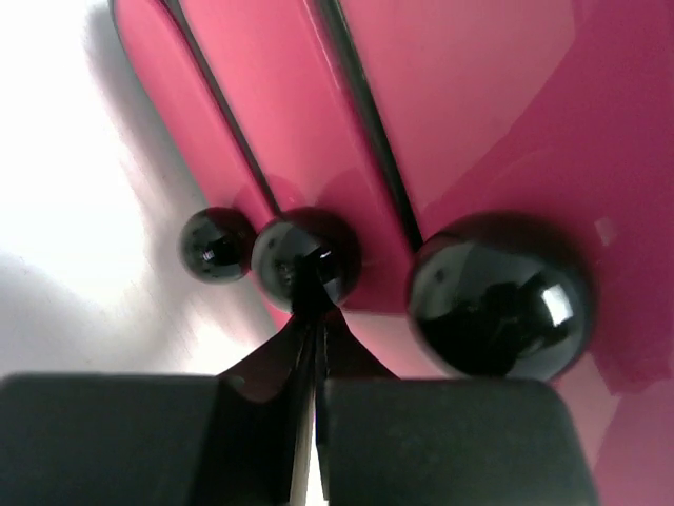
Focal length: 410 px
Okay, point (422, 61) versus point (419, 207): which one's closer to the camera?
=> point (422, 61)
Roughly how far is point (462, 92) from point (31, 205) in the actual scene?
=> 0.154 m
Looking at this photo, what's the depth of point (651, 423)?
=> 0.079 m
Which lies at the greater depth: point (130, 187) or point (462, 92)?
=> point (130, 187)
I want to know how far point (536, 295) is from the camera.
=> 0.061 m
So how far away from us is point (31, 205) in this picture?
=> 0.148 m
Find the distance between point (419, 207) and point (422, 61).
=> 0.031 m
